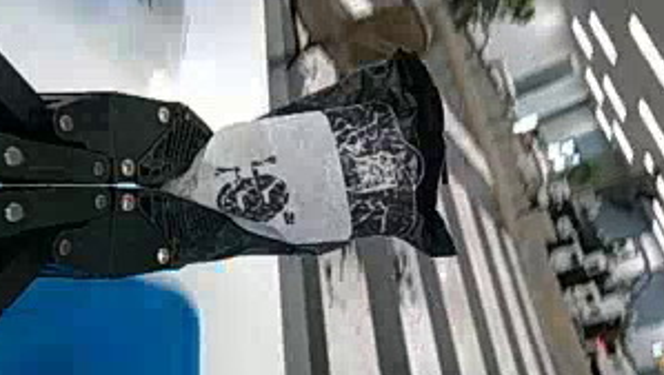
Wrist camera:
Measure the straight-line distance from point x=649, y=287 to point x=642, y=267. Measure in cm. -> 27.4 cm
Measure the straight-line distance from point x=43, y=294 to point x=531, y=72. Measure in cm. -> 787.8 cm
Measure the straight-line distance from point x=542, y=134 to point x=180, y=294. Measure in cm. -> 762.7 cm
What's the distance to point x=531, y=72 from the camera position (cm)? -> 720.0 cm
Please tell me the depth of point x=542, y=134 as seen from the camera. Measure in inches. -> 280.1 in
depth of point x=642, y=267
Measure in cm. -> 621.9 cm
